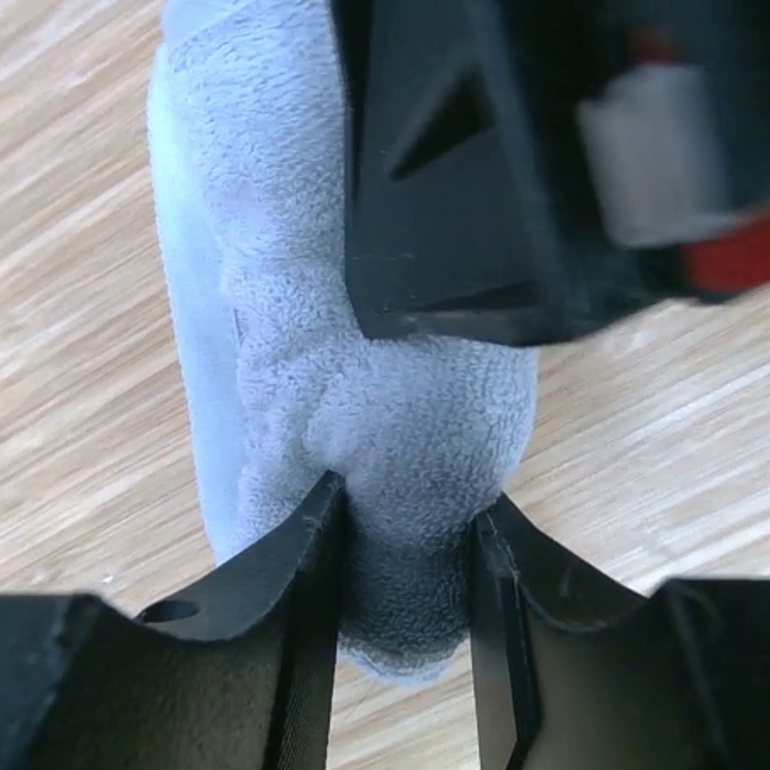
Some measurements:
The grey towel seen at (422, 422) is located 4.4 centimeters from the end effector's fingertips.
